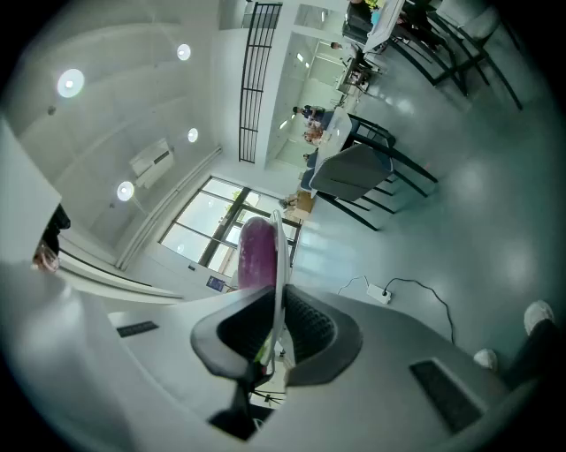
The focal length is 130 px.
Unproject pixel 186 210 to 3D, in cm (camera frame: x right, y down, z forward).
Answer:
(-356.5, -45.9, 438.7)

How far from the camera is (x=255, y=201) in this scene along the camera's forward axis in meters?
5.309

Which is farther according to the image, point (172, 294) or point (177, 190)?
point (177, 190)

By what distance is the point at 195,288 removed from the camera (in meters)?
3.036

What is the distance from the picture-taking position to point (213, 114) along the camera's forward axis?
13.567 ft

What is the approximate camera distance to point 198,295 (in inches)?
116.47

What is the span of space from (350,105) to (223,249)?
20.339 ft

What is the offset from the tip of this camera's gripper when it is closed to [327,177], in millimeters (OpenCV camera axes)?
(279, -320, 641)

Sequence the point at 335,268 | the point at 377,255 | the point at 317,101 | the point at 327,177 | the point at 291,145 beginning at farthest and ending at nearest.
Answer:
the point at 291,145, the point at 317,101, the point at 335,268, the point at 377,255, the point at 327,177

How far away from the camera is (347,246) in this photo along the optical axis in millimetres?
1630

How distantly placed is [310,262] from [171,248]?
4261 mm

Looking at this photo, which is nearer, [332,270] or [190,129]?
[332,270]

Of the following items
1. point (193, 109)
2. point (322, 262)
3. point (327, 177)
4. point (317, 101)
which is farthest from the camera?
point (317, 101)

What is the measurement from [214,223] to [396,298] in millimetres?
4888

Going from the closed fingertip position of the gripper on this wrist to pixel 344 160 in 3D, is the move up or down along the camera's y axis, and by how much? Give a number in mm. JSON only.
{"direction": "up", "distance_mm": 372}

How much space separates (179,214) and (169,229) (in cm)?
66.7

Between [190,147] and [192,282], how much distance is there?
5.012 metres

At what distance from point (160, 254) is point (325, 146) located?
4903mm

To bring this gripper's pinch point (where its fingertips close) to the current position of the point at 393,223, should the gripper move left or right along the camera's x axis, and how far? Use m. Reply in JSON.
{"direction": "right", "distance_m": 0.970}

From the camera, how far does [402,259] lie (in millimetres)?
754

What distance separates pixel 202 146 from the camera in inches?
194.93

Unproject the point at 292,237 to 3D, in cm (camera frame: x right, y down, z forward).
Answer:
(38.4, 51.5, 480.2)

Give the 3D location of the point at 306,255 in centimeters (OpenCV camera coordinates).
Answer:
(62.1, 82.3, 327.1)

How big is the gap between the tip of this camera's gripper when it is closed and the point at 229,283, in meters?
3.725

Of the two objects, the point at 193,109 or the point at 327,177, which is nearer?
the point at 327,177

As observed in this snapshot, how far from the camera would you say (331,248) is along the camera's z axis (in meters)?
2.093

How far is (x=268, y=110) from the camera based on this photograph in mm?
3805
